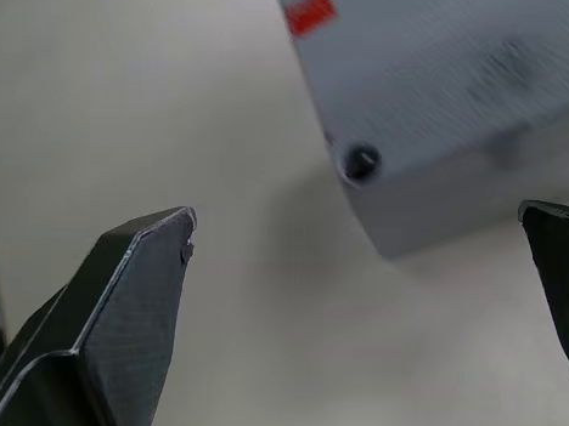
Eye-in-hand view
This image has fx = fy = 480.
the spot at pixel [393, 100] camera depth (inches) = 3.5
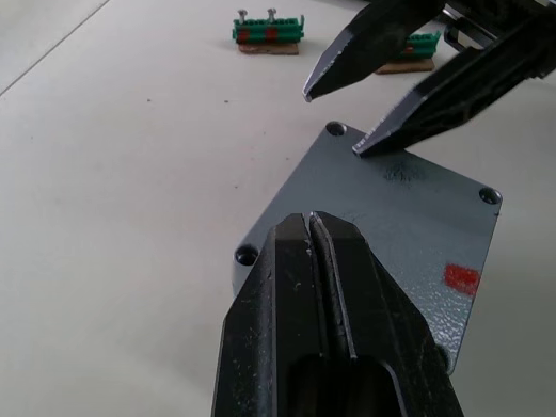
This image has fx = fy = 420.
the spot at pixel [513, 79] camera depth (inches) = 5.5
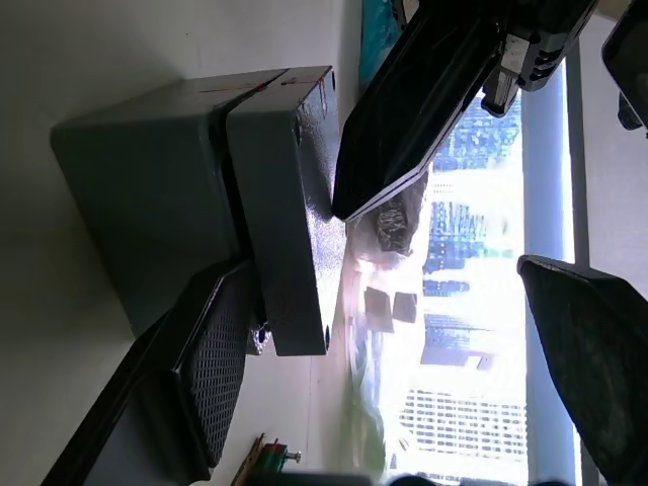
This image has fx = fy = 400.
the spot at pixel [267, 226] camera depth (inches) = 3.6
